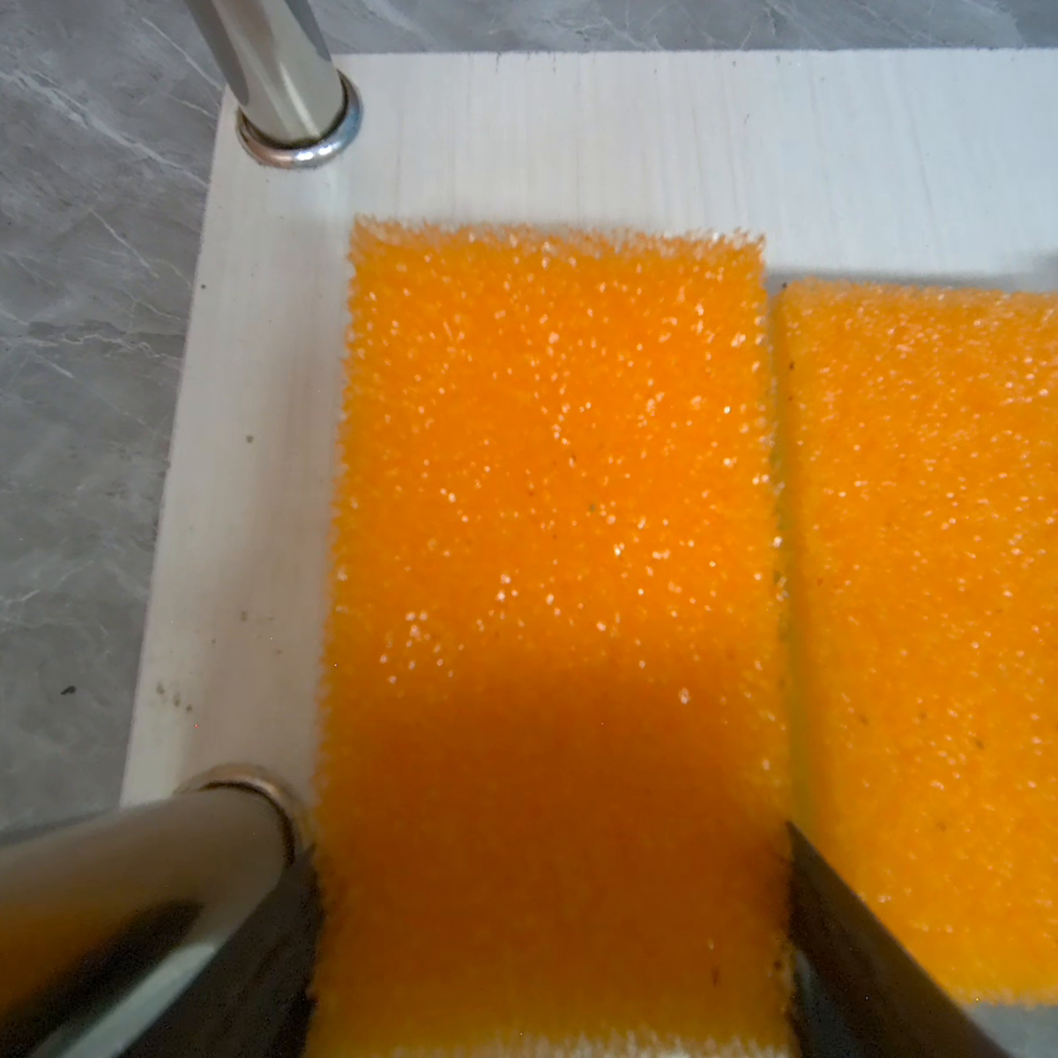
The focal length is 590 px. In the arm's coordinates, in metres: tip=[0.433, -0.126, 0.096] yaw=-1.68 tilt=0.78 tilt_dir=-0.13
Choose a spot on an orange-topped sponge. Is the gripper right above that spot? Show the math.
Orange-topped sponge: pixel (555, 765)
Spot straight below the gripper: (555, 861)
Error right in the picture ≈ -0.001 m
Error up in the picture ≈ 0.014 m
Picture right, in the arm's axes = (cos(yaw), sin(yaw)) = (cos(-1.68), sin(-1.68)) = (-0.109, -0.994)
Picture up, in the arm's axes = (-sin(yaw), cos(yaw)) = (0.994, -0.109)
Move = error right × picture right + error up × picture up = -0.001 × (-0.109, -0.994) + 0.014 × (0.994, -0.109) = (0.014, -0.001) m
New position = tip + move = (0.433, -0.126) + (0.014, -0.001) = (0.447, -0.127) m
Distance to move = √(0.014² + (-0.001)²) = 0.014 m
Lined up (within 0.02 m)? 0.014 < 0.02, so yes
